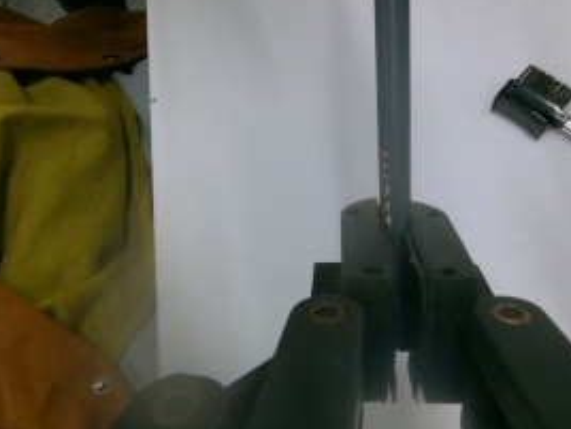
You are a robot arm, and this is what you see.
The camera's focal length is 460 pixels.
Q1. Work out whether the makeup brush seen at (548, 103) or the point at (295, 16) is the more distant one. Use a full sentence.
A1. When the makeup brush seen at (548, 103) and the point at (295, 16) are compared by camera distance, the farther is the point at (295, 16).

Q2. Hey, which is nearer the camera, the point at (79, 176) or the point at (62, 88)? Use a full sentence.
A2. Between the point at (79, 176) and the point at (62, 88), the lens is nearest to the point at (79, 176).

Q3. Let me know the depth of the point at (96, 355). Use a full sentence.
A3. From the lens, the point at (96, 355) is about 266 millimetres away.

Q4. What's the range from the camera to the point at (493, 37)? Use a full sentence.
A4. In this image, the depth of the point at (493, 37) is roughly 196 millimetres.

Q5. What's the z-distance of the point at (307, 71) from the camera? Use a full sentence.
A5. The camera is separated from the point at (307, 71) by 221 millimetres.

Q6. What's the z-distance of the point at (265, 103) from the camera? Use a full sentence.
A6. The range from the camera to the point at (265, 103) is 223 millimetres.

